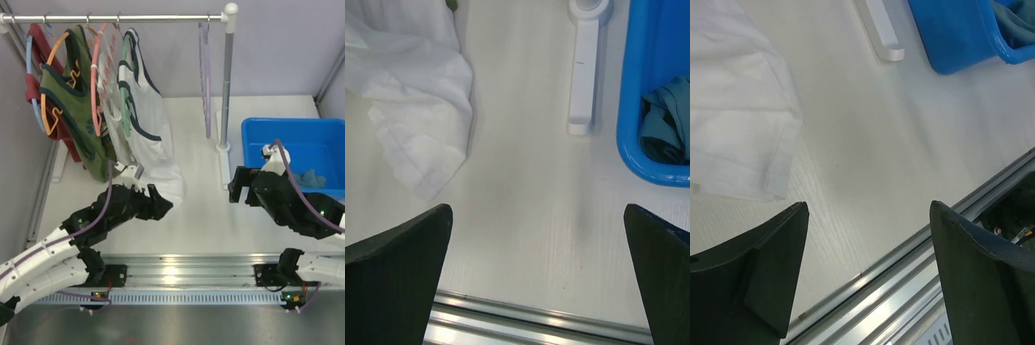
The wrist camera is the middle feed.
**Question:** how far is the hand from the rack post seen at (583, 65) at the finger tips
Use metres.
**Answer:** 0.288 meters

